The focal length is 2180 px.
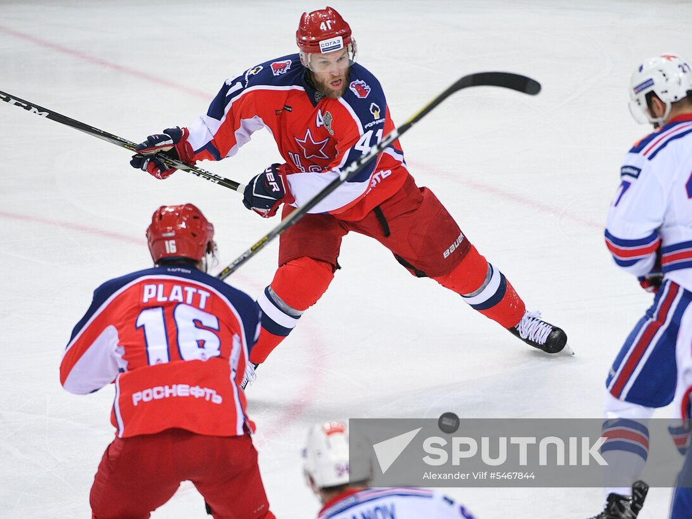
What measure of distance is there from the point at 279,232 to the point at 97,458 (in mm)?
939

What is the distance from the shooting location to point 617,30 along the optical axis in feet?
54.2

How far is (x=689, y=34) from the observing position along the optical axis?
52.7ft

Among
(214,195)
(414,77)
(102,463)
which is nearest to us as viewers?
(102,463)

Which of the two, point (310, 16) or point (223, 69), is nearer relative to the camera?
point (310, 16)

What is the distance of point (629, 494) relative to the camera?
5.30 m

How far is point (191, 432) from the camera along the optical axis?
447 cm

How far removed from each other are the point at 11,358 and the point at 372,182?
1592 millimetres

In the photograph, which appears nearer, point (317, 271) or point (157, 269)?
point (157, 269)

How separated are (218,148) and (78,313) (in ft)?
4.49

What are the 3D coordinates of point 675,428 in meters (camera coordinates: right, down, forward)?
(0.81, 0.42, 5.39)

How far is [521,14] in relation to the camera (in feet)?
58.9

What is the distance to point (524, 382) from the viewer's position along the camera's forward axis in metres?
7.29

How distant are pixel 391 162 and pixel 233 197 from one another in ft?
12.7

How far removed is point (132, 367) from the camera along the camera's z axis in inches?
181

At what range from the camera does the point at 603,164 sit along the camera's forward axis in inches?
445

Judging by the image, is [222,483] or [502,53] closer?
[222,483]

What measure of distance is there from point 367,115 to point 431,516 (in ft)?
12.2

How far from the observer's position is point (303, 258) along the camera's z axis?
703cm

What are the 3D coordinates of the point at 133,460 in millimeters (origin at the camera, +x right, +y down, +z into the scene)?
(-436, 413, 4459)

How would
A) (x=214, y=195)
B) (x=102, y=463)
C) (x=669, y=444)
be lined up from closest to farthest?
1. (x=102, y=463)
2. (x=669, y=444)
3. (x=214, y=195)

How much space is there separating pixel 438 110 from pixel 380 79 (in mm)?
1167

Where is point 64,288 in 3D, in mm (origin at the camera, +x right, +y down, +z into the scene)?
(-1152, 117, 8899)
